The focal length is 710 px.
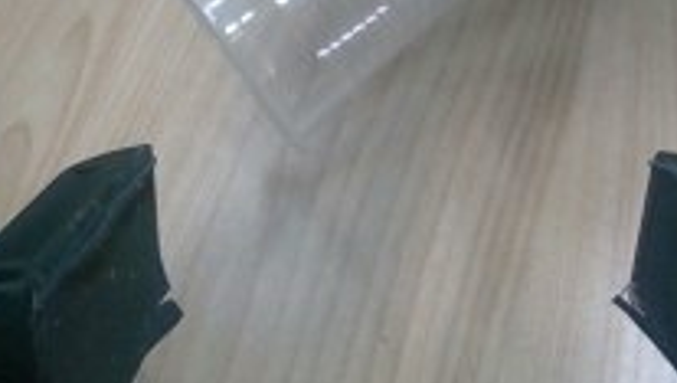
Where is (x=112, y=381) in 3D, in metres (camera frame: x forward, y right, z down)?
(0.083, -0.026, 0.022)

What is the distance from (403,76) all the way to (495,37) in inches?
1.31

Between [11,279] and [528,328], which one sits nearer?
[11,279]

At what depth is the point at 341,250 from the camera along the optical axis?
20.2cm

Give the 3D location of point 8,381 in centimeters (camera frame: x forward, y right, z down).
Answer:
(6.8, -3.2, 1.8)

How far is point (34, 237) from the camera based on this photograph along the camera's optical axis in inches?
2.99

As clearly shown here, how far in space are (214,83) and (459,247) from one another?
10.1cm

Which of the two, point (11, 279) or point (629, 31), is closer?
point (11, 279)

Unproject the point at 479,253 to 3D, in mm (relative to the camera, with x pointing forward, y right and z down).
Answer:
(195, 38, 17)

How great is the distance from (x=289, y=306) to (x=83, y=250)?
123mm

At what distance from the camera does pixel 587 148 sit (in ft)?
0.675

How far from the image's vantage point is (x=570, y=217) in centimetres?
19.6

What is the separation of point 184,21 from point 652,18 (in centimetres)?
16.0

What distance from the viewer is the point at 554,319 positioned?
18.3 centimetres

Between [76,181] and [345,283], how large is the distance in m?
0.115

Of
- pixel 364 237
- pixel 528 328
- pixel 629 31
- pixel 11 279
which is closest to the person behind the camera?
pixel 11 279

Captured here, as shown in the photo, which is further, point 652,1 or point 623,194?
point 652,1

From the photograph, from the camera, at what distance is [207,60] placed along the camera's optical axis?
24.5 centimetres

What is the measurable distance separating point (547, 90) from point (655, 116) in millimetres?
32

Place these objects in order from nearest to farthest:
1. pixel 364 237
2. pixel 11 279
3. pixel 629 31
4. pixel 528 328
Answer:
1. pixel 11 279
2. pixel 528 328
3. pixel 364 237
4. pixel 629 31

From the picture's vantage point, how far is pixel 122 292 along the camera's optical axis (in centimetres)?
8.6

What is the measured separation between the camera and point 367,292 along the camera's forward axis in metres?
0.194

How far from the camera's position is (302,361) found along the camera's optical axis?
7.37 inches
